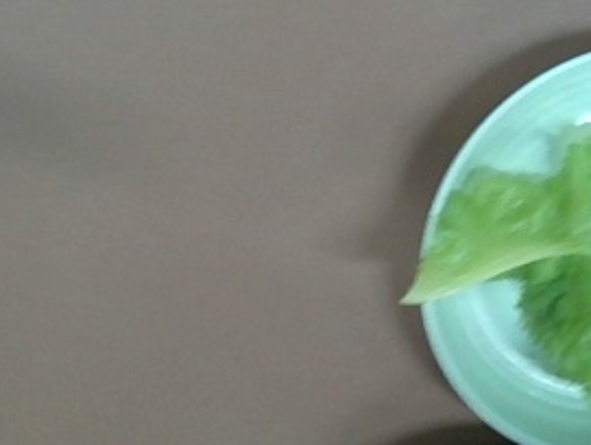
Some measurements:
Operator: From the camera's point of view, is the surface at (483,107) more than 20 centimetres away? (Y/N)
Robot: Y
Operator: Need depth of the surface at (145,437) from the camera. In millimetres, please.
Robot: 417 millimetres, roughly.
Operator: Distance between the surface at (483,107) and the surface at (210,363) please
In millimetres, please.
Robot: It's about 175 millimetres.
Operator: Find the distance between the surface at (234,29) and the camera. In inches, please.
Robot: It's about 14.4 inches away.
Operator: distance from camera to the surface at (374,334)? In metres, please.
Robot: I'd say 0.404 metres.
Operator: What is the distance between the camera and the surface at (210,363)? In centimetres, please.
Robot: Its depth is about 40.7 centimetres.
